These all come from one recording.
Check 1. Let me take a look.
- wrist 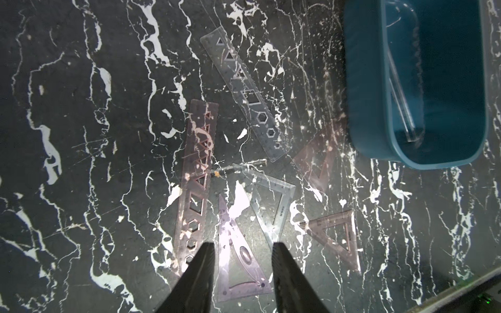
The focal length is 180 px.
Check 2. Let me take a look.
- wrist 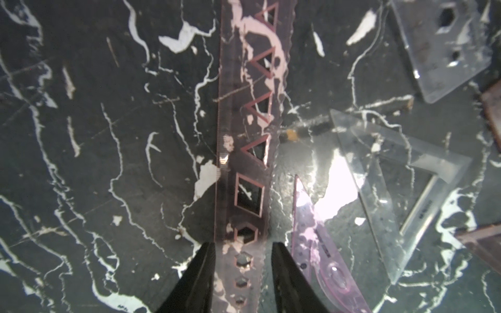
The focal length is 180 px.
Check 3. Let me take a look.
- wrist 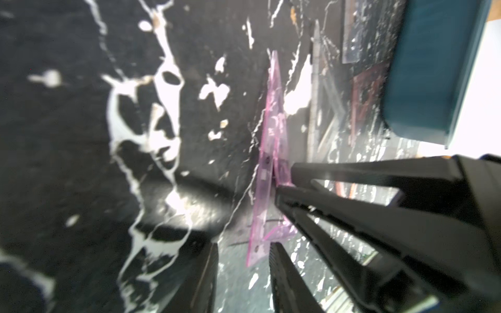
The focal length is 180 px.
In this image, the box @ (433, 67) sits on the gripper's right.
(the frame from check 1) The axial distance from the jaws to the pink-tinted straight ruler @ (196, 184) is 97 mm.
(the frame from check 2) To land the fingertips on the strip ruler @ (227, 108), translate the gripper 8 mm to the left, 68 mm up and 21 mm forward.
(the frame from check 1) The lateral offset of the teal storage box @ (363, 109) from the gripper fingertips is 144 mm to the right.
